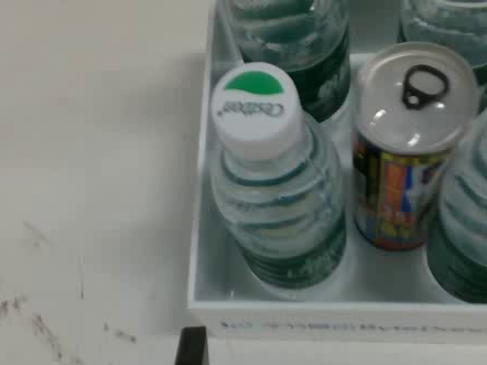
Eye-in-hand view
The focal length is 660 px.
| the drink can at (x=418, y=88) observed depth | 29.3 centimetres |
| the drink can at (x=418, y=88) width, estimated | 4.3 centimetres |
